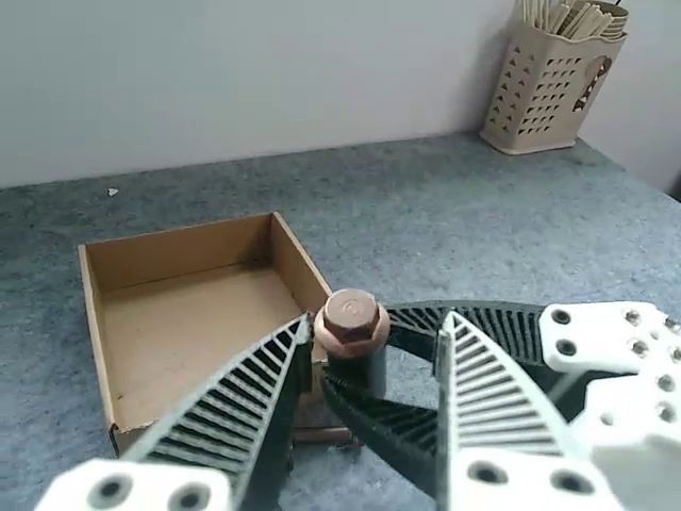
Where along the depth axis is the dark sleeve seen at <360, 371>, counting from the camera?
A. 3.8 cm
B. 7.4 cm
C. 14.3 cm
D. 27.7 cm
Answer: C
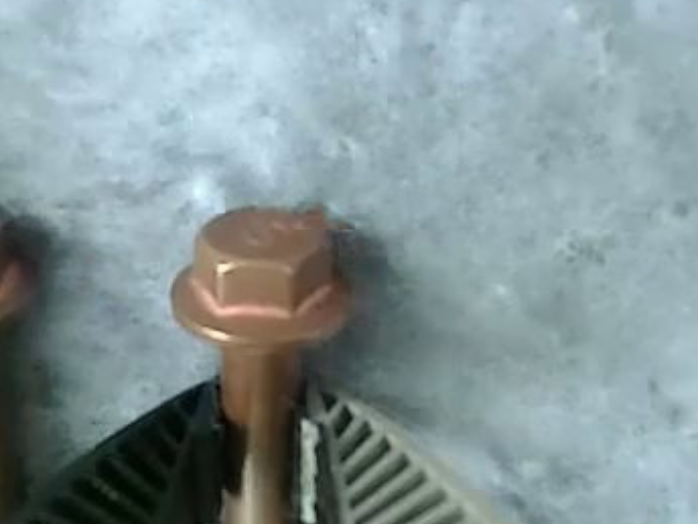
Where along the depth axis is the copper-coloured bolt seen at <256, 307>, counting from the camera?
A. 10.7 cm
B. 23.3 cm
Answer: A
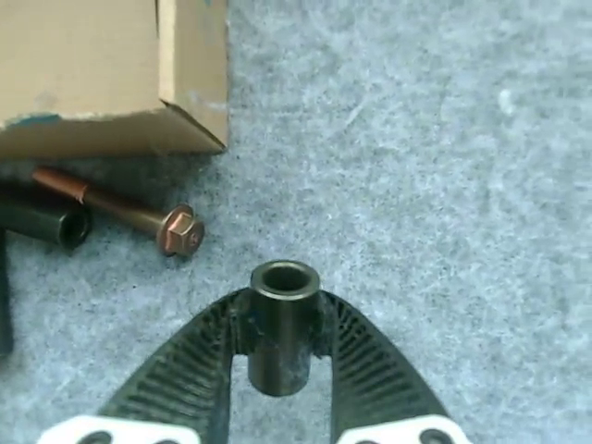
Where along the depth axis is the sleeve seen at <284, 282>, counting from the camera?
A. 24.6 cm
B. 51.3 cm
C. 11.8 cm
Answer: C
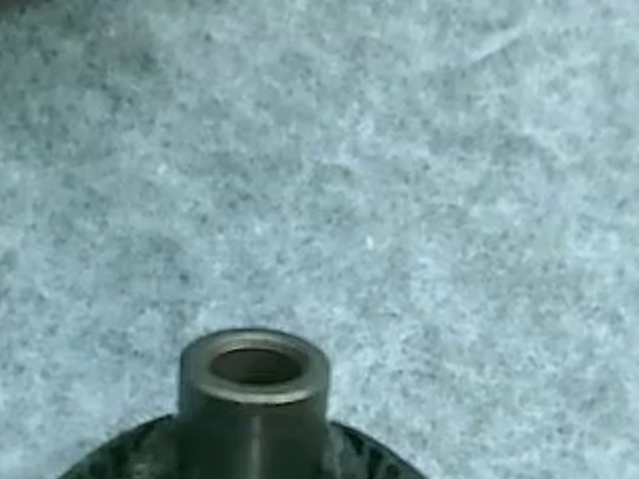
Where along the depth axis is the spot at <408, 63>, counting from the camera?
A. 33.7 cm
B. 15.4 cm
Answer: B
